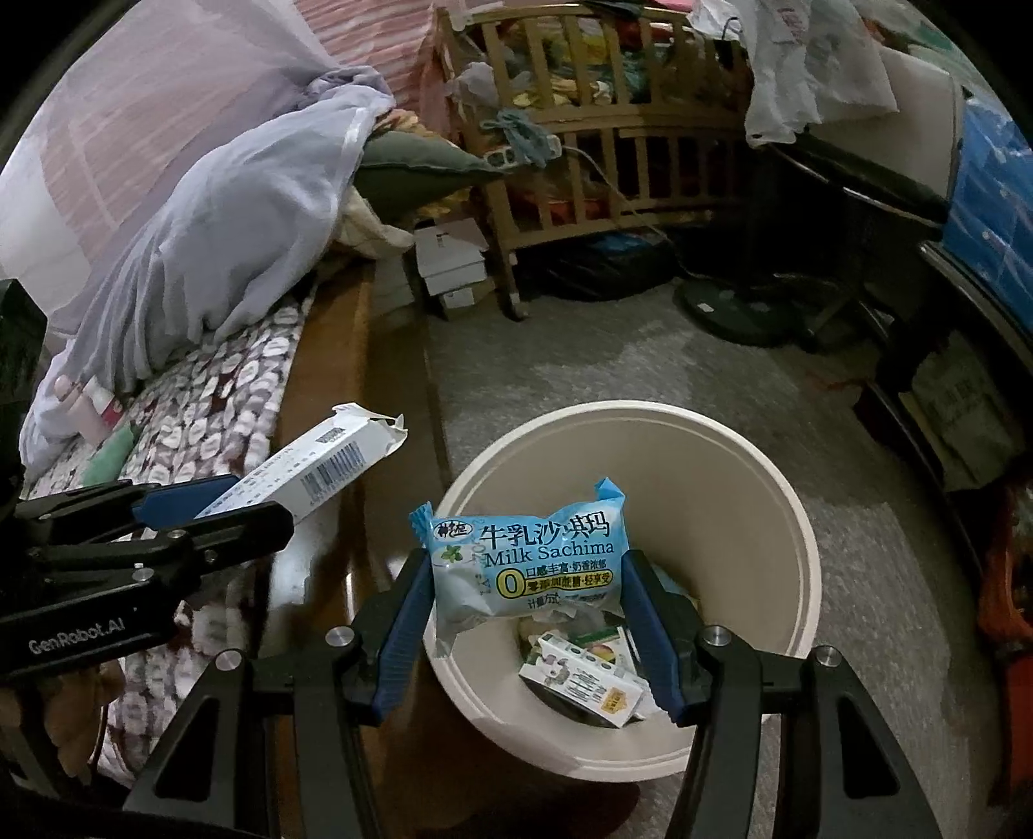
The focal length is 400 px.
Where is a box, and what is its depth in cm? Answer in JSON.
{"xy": [314, 467], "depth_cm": 14.4}
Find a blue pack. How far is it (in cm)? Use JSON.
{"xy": [496, 566], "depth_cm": 10.7}
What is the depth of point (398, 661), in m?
0.078
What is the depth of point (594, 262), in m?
0.925
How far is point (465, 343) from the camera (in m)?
1.009
